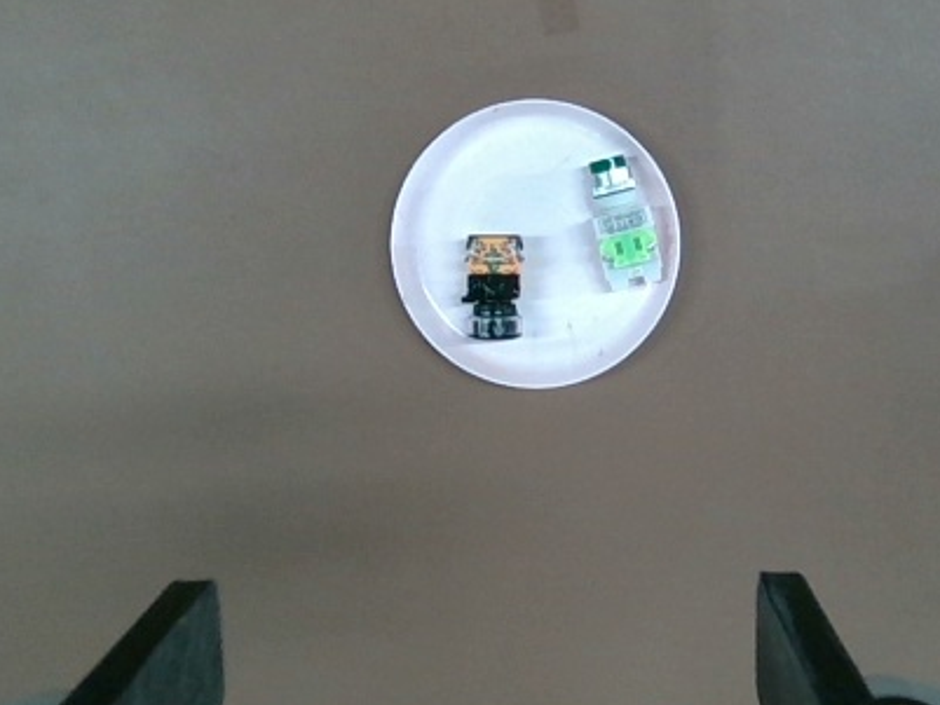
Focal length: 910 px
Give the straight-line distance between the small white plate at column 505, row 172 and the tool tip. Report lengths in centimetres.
44.0

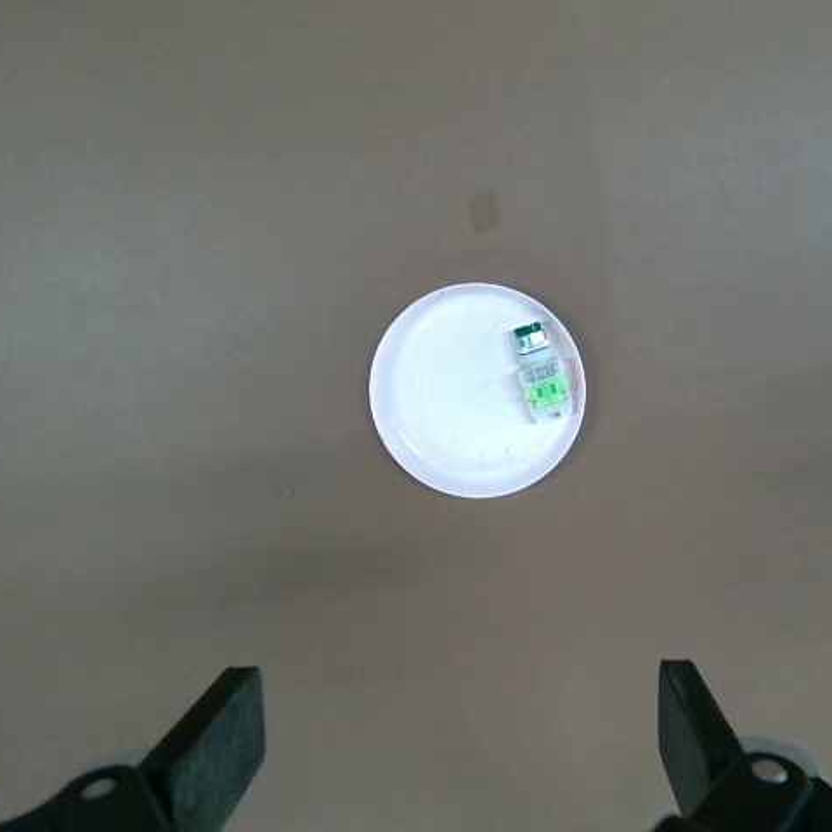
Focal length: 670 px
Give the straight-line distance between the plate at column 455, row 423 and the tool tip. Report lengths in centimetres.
43.1

